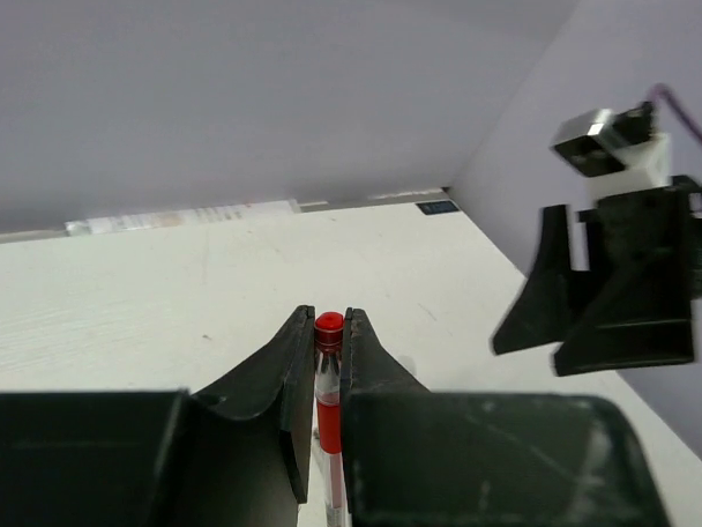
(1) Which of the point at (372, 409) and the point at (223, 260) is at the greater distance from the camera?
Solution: the point at (223, 260)
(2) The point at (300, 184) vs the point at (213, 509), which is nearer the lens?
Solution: the point at (213, 509)
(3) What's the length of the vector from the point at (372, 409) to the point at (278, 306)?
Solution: about 52.3 cm
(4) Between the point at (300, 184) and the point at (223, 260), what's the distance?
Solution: about 20.4 cm
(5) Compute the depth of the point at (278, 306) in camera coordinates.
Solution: about 54.8 cm
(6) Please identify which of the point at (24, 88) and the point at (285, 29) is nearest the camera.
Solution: the point at (24, 88)
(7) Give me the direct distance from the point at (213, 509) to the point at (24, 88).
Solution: about 48.7 cm
